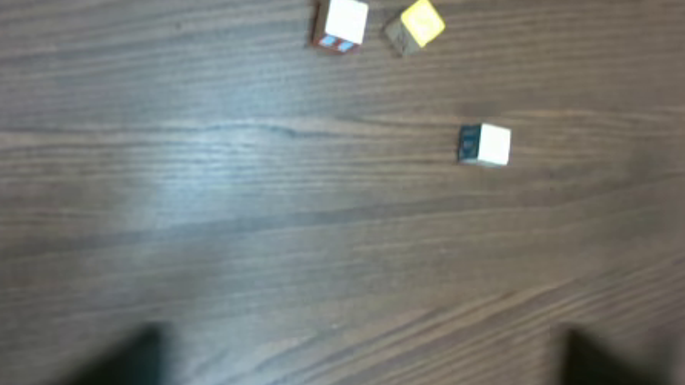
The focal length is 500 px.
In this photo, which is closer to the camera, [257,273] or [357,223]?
[257,273]

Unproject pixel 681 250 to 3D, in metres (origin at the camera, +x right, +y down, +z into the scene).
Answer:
(0.370, 0.064, 0.535)

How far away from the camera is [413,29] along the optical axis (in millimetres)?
379

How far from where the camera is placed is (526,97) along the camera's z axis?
0.458m

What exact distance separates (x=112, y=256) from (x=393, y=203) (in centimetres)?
20.9

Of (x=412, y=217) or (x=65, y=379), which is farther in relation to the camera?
(x=412, y=217)

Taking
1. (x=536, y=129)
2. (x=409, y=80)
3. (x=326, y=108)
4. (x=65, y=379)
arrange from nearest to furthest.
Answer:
(x=65, y=379), (x=326, y=108), (x=409, y=80), (x=536, y=129)

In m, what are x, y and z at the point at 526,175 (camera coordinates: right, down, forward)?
(0.170, -0.016, 0.458)

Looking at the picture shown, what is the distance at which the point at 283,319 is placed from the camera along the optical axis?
0.373 m

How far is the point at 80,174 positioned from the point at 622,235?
1.616 ft

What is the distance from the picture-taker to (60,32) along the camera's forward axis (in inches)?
12.55

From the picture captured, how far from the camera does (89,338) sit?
32.7 centimetres

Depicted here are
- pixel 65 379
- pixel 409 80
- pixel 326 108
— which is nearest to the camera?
pixel 65 379

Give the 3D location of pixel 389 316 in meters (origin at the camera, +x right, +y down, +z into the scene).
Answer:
(0.038, 0.100, 0.405)

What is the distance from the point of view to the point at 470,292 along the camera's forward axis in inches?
17.11

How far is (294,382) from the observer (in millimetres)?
376

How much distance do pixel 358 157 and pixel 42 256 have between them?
0.742ft

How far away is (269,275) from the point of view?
0.369 metres

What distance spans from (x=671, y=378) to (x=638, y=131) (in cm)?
26.7

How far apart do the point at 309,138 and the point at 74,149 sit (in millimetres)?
159

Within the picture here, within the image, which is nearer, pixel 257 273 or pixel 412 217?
pixel 257 273

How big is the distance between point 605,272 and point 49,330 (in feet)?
1.574

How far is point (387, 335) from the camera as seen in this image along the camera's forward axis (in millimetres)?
405
